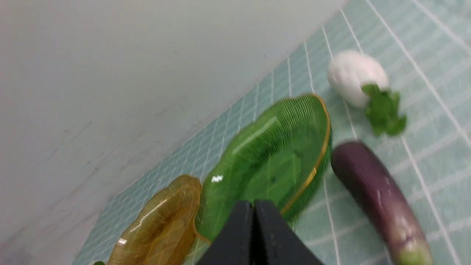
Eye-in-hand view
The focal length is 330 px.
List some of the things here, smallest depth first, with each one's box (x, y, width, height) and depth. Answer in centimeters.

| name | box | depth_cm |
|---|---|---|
| purple eggplant | [331, 141, 102, 124] | 29.7 |
| green bowl | [195, 94, 137, 149] | 52.7 |
| brown bowl | [107, 175, 94, 90] | 65.0 |

